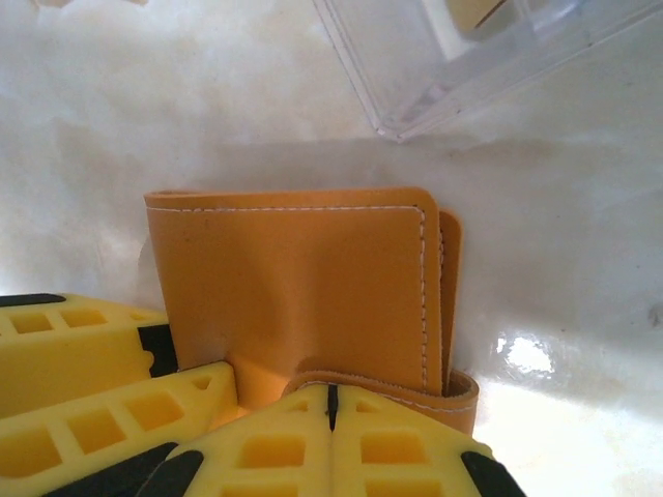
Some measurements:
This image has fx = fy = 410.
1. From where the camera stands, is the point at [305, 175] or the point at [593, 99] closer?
The point at [593, 99]
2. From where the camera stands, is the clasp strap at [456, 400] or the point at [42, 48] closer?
The clasp strap at [456, 400]
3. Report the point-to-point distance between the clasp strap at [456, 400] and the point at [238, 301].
0.054 metres
